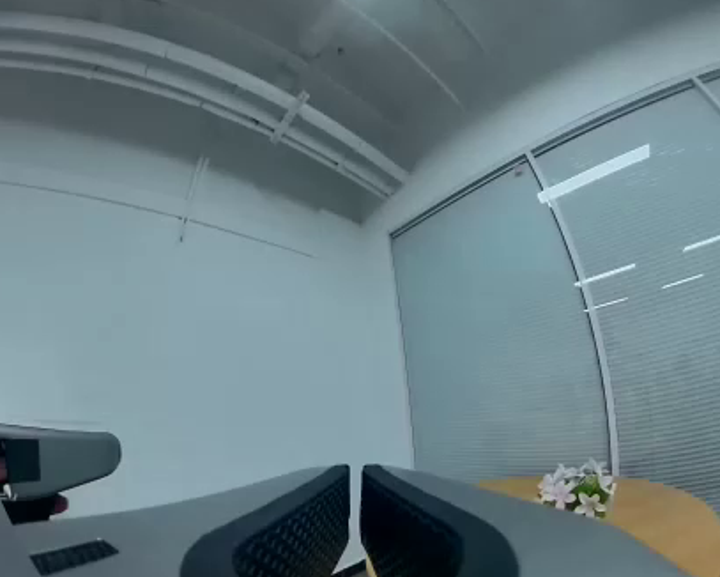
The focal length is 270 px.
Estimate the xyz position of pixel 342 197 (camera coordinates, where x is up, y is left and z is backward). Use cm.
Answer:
(75.8, 14.7, -220.2)

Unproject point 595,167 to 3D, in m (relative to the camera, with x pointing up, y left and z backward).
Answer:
(0.644, -1.143, -1.032)

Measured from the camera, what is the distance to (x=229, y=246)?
139.9 cm

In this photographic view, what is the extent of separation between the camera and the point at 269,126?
141.9cm

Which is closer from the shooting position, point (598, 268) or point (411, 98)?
point (598, 268)

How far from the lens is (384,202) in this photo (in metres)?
2.086

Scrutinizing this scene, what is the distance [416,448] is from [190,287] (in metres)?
1.517

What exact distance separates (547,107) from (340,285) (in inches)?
67.04

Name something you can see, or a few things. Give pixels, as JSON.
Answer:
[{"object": "table", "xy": [678, 523]}]

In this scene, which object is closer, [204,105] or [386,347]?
[204,105]

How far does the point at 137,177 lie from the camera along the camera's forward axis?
3.876 feet

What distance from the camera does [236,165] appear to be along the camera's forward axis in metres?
1.638

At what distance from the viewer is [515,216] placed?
51.85 inches

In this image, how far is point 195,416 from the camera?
3.193 ft

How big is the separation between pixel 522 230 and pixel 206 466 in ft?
6.194

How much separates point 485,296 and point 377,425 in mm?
1020

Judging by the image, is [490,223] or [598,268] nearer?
[598,268]

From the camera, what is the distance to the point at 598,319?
907 millimetres
